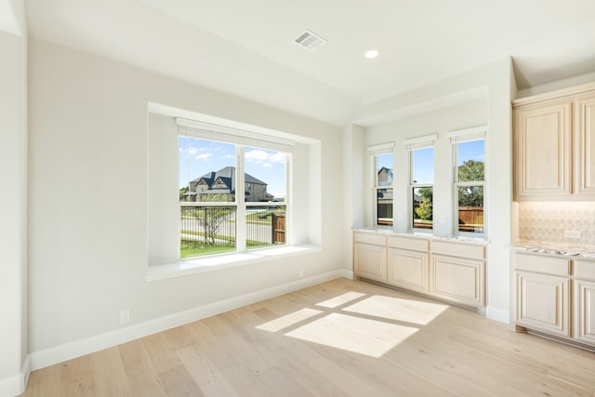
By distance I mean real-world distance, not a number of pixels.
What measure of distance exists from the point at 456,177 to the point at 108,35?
178 inches

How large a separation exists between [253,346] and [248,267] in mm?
1179

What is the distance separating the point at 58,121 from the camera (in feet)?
7.61

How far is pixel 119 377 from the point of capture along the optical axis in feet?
6.97

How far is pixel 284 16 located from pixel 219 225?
272 centimetres

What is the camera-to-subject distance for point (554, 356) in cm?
237

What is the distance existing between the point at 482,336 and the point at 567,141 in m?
2.22

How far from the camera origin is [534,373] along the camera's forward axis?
84.2 inches

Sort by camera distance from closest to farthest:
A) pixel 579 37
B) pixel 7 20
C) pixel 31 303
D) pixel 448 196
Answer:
pixel 7 20 → pixel 31 303 → pixel 579 37 → pixel 448 196

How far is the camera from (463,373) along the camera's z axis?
215cm

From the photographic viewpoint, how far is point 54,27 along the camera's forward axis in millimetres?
2199

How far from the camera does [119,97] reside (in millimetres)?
2629

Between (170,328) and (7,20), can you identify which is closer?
(7,20)

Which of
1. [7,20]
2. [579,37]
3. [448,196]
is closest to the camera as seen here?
[7,20]

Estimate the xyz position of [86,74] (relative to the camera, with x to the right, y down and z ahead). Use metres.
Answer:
(-1.97, -1.16, 2.46)

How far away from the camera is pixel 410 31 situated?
8.51ft

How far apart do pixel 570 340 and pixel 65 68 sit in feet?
17.6

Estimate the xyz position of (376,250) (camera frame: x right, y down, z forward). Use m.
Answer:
(1.32, 0.87, 4.38)

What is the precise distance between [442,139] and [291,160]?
241cm

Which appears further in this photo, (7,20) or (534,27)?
(534,27)

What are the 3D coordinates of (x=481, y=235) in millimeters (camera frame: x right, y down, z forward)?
(2586, 524, 3701)

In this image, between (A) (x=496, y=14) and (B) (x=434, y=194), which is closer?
(A) (x=496, y=14)

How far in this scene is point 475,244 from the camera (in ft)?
10.8
